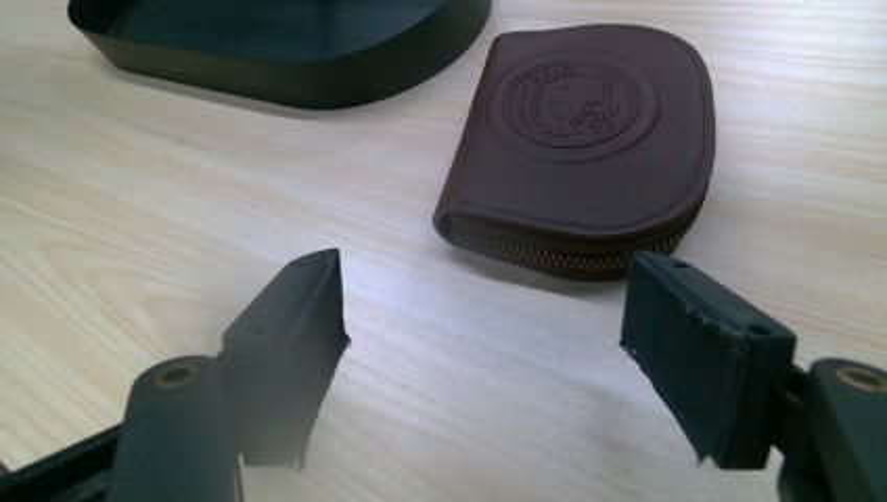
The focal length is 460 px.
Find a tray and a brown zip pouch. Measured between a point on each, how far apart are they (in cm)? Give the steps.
Tray: pixel (275, 38), depth: about 27.5 cm
Brown zip pouch: pixel (578, 185), depth: about 14.4 cm
Difference in the image plane: about 18.0 cm
Depth difference = 27.5 - 14.4 = 13.1 cm
Distance = sqrt(difference in the image plane^2 + depth difference^2) = sqrt(18.0^2 + 13.1^2) = 22.3 cm
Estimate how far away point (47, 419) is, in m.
0.170
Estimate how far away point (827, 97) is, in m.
0.176
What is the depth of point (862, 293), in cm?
13.7
